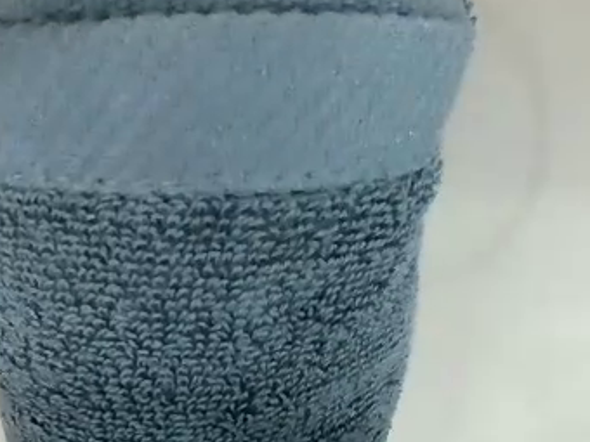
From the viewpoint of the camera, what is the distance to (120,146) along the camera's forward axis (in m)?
0.072

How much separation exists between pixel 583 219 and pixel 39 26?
0.623 feet

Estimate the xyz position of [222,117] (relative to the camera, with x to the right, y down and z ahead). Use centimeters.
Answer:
(-0.8, -1.2, 7.4)

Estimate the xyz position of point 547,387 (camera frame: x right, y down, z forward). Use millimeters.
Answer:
(101, 62, 230)

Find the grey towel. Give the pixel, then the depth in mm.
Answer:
(193,383), 84 mm

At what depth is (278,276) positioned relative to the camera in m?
0.084

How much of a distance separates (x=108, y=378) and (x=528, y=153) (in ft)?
0.489

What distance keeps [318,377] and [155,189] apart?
0.038 metres

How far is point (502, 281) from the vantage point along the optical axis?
199 mm

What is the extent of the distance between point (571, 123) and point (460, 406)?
0.341 ft

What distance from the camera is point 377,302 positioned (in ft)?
0.311

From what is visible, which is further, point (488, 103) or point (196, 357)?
point (488, 103)

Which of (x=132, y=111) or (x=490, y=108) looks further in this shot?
(x=490, y=108)

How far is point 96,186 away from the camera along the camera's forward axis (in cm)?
7.4

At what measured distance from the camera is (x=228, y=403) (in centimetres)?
8.7

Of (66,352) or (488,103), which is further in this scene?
(488,103)

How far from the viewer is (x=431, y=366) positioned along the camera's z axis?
20.1 centimetres

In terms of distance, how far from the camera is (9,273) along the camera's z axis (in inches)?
3.13
